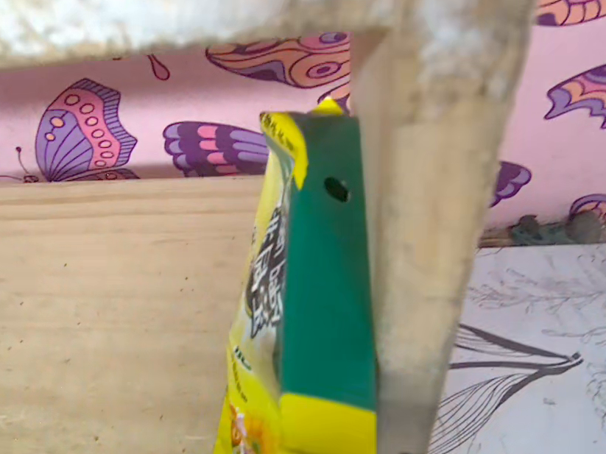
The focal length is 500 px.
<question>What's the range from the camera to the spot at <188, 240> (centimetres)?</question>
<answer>Around 30 cm.</answer>
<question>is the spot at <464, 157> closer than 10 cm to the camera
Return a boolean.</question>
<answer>True</answer>
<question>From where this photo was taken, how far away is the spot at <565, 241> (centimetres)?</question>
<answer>Around 57 cm.</answer>
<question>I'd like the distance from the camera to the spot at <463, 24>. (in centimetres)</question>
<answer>Around 6 cm.</answer>
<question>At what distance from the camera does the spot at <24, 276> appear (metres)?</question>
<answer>Around 0.29 m.</answer>
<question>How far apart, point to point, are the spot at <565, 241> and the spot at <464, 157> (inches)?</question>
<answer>Around 22 in.</answer>
